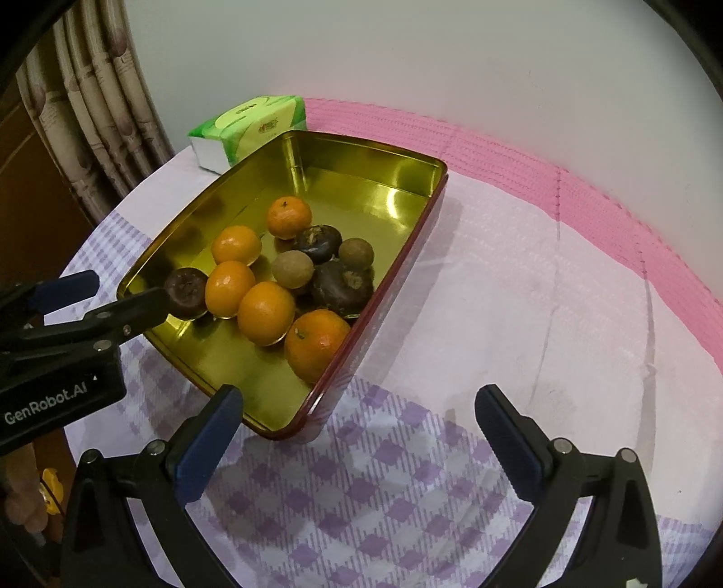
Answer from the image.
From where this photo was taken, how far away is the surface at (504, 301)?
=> About 19.2 cm
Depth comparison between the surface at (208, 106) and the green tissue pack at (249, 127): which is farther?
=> The surface at (208, 106)
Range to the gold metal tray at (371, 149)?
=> About 23.0 cm
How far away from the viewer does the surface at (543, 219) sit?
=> About 23.9 cm
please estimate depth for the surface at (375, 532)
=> About 11.7 cm
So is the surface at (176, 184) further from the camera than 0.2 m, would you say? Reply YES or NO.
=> YES
